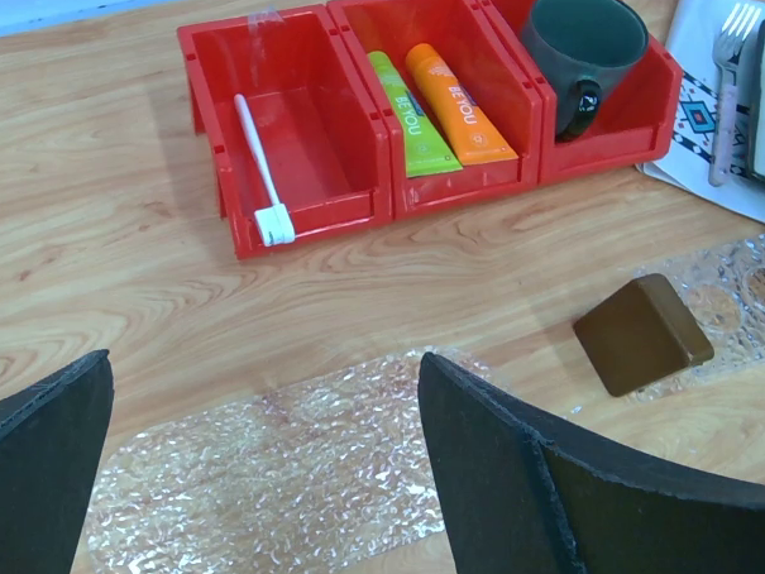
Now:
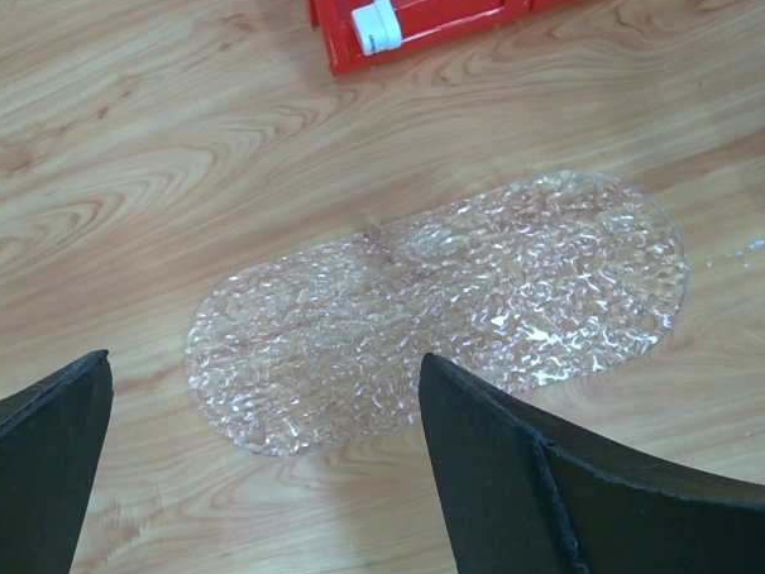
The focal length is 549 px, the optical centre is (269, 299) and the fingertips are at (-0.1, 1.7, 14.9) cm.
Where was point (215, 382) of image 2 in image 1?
[115, 542]
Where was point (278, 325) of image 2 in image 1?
[182, 482]
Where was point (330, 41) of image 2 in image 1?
[236, 229]
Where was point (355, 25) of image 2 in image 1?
[257, 222]
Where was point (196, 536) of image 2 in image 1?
out of view
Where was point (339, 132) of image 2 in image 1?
[242, 305]
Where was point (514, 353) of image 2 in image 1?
[397, 506]
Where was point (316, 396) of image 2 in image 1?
[217, 554]
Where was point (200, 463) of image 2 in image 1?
out of view
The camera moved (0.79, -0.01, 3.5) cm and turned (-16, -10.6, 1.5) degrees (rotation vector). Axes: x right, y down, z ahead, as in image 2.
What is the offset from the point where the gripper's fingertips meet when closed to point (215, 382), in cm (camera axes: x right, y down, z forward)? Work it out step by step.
Same point in image 1: (115, 542)
Lens distortion: small
Corrected for the turn = (115, 542) rotated by (16, 10.6, -1.5) degrees = (232, 372)
Disparity in x = 232 - 215 = 17 px
Pixels from centre = 232 - 269 = -37 px
Depth = (focal length × move right - pixels from centre × move ahead) / disparity = (549 × 0.79 - (-37) × 3.5) / 17 = (433.71 - (-129.5)) / 17 = 563.21 / 17 = 33.1 cm
Right of the camera = (x - centre x) × depth / focal length = (215 - 269) × 33.1 / 549 = -3.3 cm
Down from the camera = (y - centre y) × depth / focal length = (382 - 299) × 33.1 / 549 = 5.0 cm
From the fingertips = (right, down, depth) - fingertips = (-3.3, 5.0, 33.1) - (-0.1, 1.7, 14.9) = (-3.2, 3.3, 18.2) cm
Between the fingers? no
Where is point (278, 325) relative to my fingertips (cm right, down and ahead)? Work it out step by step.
Same point in image 1: (182, 482)
Lens distortion: small
Corrected for the turn = (182, 482) rotated by (16, 10.6, -1.5) degrees = (289, 322)
Disparity in x = 289 - 278 = 11 px
Pixels from centre = 289 - 269 = 20 px
Depth = (focal length × move right - pixels from centre × move ahead) / disparity = (549 × 0.79 - 20 × 3.5) / 11 = (433.71 - 70) / 11 = 363.71 / 11 = 33.1 cm
Right of the camera = (x - centre x) × depth / focal length = (278 - 269) × 33.1 / 549 = 0.5 cm
Down from the camera = (y - centre y) × depth / focal length = (325 - 299) × 33.1 / 549 = 1.6 cm
From the fingertips = (right, down, depth) - fingertips = (0.5, 1.6, 33.1) - (-0.1, 1.7, 14.9) = (0.6, -0.1, 18.2) cm
Between the fingers? no
